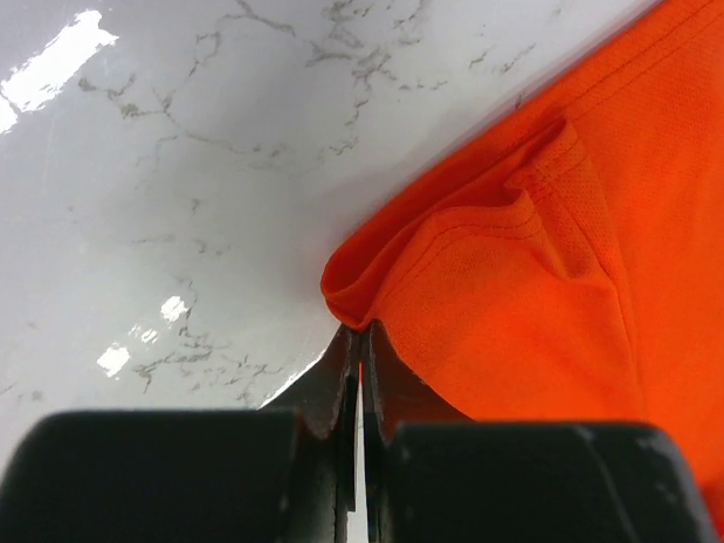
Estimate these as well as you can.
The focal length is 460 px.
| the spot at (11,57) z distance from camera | 10cm |
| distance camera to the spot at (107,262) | 13cm |
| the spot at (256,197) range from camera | 13cm |
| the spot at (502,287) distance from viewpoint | 17cm |
